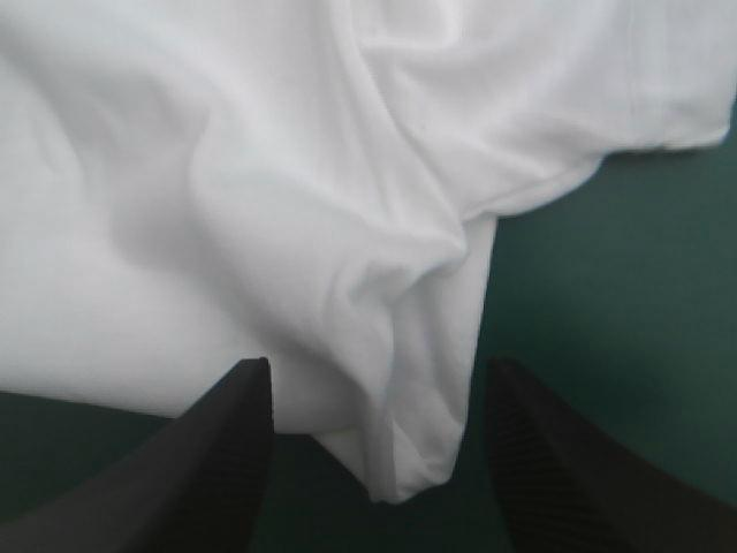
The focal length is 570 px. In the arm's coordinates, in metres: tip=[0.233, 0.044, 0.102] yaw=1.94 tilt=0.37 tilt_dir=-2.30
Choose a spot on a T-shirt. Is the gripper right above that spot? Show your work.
T-shirt: at (274, 179)
Spot straight below the gripper: (385, 378)
Gap right in the image ≈ -0.031 m
Gap up in the image ≈ 0.048 m
Image right, in the arm's axes = (cos(yaw), sin(yaw)) = (cos(1.94), sin(1.94)) = (-0.361, 0.933)
Image up, in the arm's axes = (-sin(yaw), cos(yaw)) = (-0.933, -0.361)
Move = gap right * image right + gap up * image up = -0.031 * (-0.361, 0.933) + 0.048 * (-0.933, -0.361) = (-0.034, -0.046) m
New position = tip + move = (0.233, 0.044) + (-0.034, -0.046) = (0.199, -0.002) m
Distance to move = sqrt((-0.034)^2 + (-0.046)^2) = 0.057 m
Lined up (within 0.02 m)? 0.057 >= 0.02, so no
